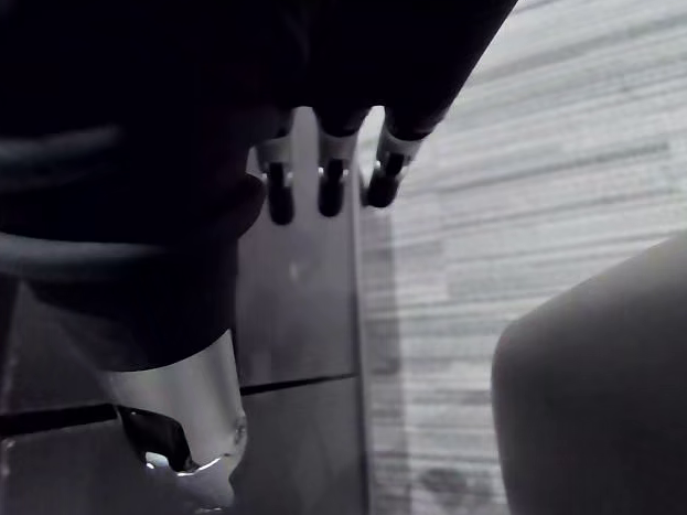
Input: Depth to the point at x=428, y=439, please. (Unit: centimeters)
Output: 53 centimeters
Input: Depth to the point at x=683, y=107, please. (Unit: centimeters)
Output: 49 centimeters
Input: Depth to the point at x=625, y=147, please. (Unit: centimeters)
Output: 51 centimeters
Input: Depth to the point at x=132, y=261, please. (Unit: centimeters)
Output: 5 centimeters
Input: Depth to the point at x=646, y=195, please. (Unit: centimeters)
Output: 49 centimeters
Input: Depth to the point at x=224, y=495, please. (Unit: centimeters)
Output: 9 centimeters
